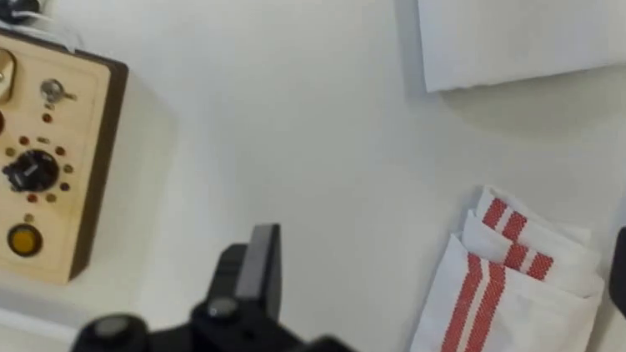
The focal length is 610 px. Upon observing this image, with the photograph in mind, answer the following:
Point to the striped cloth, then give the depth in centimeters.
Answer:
[503, 323], 37.9 centimeters

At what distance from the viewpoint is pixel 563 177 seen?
0.391m

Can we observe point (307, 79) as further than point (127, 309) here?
No

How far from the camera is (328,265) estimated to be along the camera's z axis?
418mm

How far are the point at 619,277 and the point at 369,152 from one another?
24.9 cm

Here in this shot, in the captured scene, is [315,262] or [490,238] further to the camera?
[315,262]

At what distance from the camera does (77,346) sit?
0.334 feet

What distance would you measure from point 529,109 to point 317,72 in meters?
0.138

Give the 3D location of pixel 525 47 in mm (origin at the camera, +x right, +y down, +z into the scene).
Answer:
(130, -79, 372)

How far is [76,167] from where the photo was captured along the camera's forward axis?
39.0cm

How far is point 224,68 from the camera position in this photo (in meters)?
0.396

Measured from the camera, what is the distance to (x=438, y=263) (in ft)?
1.348

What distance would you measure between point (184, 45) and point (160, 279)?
0.534ft

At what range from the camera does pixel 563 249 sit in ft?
1.213

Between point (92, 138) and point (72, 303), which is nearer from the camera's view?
point (92, 138)

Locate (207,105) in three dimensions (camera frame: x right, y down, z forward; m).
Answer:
(-0.068, -0.046, 0.402)

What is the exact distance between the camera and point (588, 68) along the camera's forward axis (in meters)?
0.377
